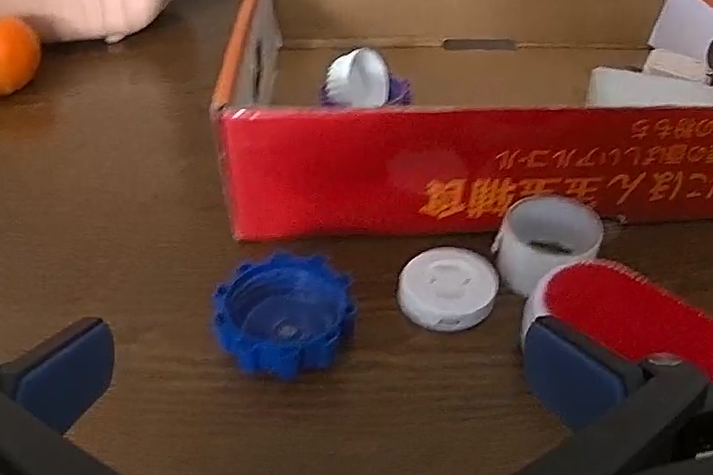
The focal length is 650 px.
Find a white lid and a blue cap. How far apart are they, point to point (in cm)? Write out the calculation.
White lid: at (446, 291), depth ≈ 26.1 cm
Blue cap: at (283, 314), depth ≈ 25.5 cm
Gap across the image ≈ 6.7 cm
Depth gap = 26.1 - 25.5 = 0.6 cm
Straight-line distance = sqrt(gap across the image^2 + depth gap^2) = sqrt(6.7^2 + 0.6^2) = 6.7 cm
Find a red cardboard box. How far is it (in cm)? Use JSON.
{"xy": [499, 49], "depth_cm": 48.4}
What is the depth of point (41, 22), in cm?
49.4
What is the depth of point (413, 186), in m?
0.285
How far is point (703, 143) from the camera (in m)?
0.270
